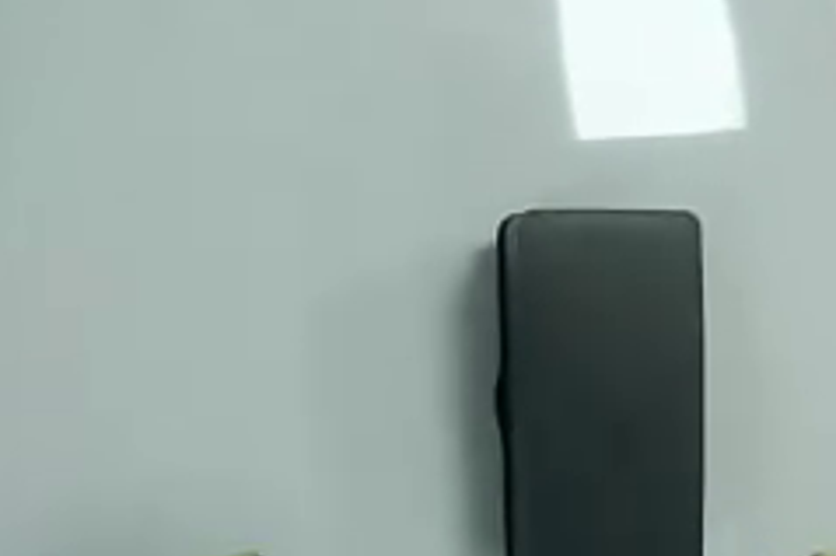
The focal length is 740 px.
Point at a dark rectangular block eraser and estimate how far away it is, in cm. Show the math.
Location: (596, 284)
Endpoints: (501, 426), (701, 426)
Size in pixels = 701 − 501 = 200 px
Physical size ≈ 5.0 cm
Depth = focal length × physical size / size in pixels = 740 × 5.0 / 200 = 18.5 cm
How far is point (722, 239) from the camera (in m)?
0.220
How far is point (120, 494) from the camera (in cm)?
19.5
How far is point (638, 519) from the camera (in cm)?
17.6
